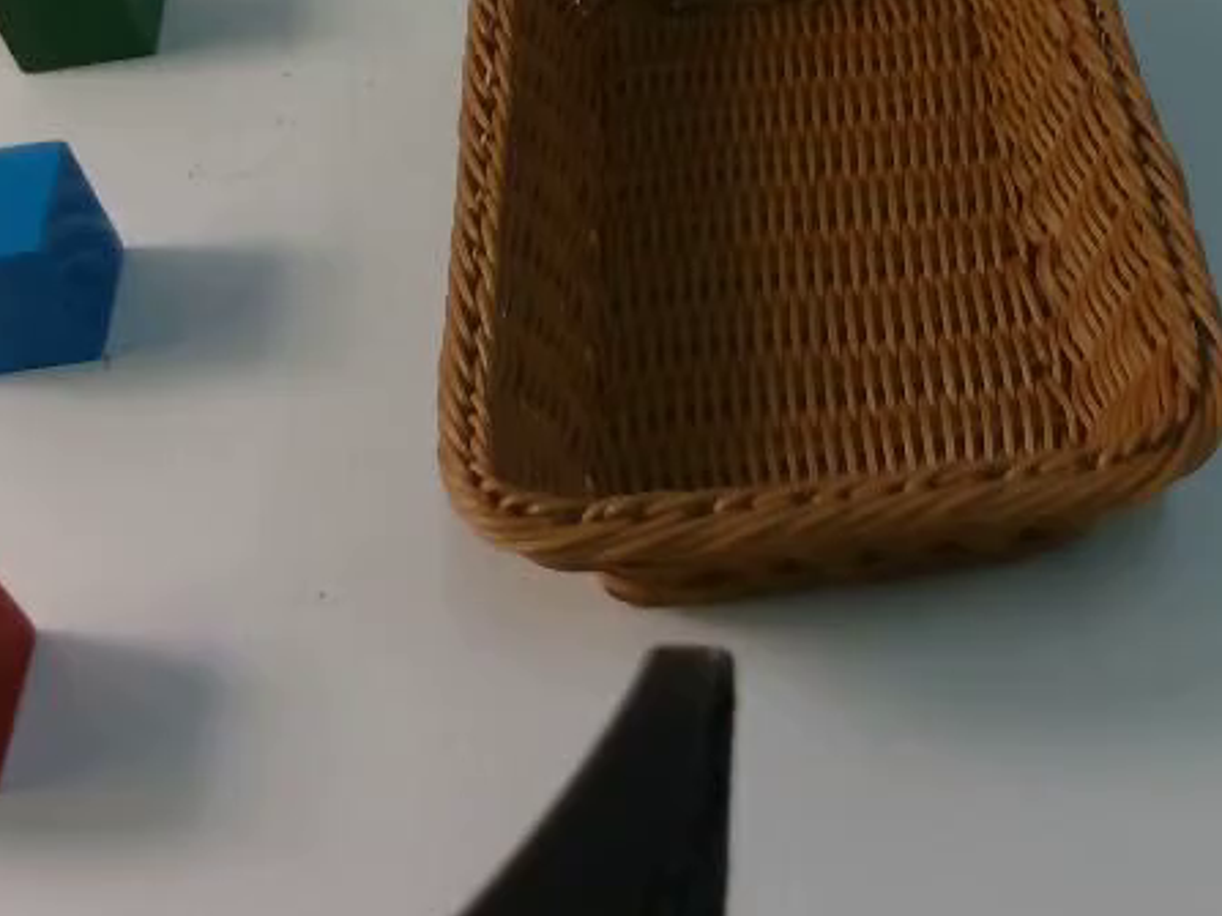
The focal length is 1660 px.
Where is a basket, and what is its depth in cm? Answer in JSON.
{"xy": [829, 507], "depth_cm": 39.5}
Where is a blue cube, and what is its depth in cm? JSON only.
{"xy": [15, 258], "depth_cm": 49.1}
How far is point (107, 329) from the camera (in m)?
0.537
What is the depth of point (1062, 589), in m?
0.448
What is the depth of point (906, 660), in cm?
43.8
